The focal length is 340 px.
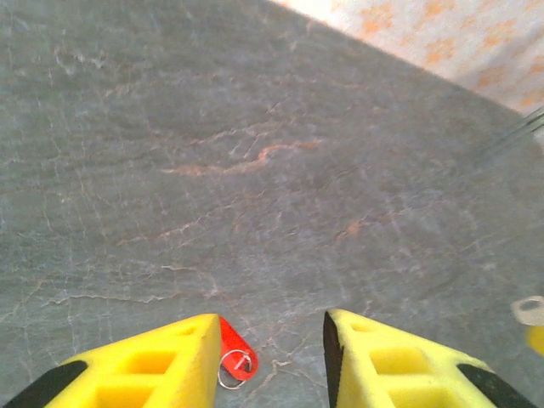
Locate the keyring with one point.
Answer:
(234,373)

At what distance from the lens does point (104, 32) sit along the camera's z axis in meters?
0.304

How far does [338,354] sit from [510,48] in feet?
2.375

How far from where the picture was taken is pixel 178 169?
10.67 inches

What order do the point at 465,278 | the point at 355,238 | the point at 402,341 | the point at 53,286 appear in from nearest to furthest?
1. the point at 402,341
2. the point at 53,286
3. the point at 355,238
4. the point at 465,278

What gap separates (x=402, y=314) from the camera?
305 mm

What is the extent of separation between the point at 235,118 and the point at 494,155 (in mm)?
472

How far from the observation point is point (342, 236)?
12.46 inches

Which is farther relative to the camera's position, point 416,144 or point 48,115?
point 416,144

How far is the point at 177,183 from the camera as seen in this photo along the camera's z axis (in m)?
0.265

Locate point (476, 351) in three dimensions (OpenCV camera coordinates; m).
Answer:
(0.205, 0.144, 0.325)

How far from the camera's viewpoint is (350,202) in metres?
0.345

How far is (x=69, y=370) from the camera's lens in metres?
0.063

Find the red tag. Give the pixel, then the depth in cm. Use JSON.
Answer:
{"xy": [240, 347], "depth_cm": 22.2}

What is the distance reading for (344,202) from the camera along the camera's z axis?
0.341 meters

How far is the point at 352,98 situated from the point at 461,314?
0.287m

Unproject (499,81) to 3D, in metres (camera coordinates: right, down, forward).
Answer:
(0.452, -0.241, 0.646)

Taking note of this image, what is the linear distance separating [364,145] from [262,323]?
0.255 m

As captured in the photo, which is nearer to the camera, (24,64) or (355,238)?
(24,64)
